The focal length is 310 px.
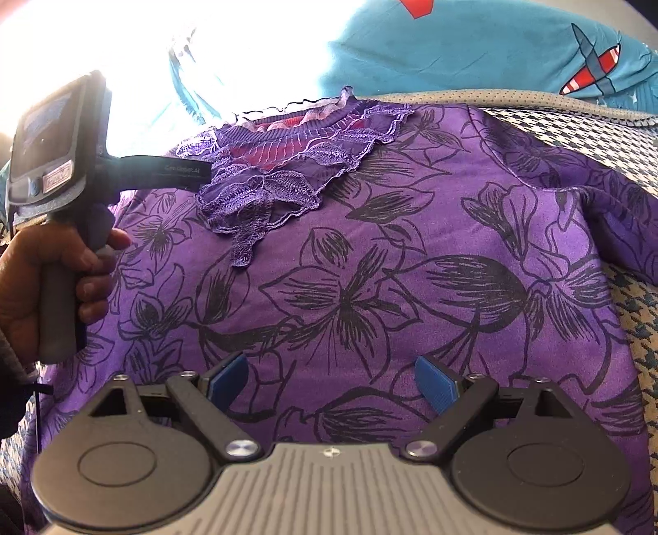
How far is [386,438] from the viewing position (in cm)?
13.9

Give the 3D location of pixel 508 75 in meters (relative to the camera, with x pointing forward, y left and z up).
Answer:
(0.298, -0.249, 0.293)

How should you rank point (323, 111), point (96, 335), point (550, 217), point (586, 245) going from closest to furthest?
point (586, 245), point (550, 217), point (96, 335), point (323, 111)

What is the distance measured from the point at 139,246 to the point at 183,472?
0.930 feet

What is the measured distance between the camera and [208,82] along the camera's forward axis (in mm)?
333

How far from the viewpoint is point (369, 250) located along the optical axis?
20.5cm

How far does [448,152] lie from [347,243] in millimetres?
120

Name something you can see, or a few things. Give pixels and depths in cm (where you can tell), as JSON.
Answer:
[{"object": "lace flower panel", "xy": [263, 197]}, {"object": "houndstooth cover", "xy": [633, 329]}, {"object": "ribbed collar", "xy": [296, 127], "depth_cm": 31.0}]

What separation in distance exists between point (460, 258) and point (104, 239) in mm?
249

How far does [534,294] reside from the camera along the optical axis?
15.3 cm

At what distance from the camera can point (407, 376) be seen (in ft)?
0.51

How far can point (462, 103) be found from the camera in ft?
0.84

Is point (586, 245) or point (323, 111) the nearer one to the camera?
point (586, 245)

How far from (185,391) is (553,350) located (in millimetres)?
170

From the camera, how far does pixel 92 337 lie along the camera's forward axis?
21.7 centimetres

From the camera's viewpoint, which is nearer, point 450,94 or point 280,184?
point 280,184

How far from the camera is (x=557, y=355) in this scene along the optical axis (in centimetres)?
12.7

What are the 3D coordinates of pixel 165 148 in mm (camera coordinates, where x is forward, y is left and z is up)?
(374, 242, 203)
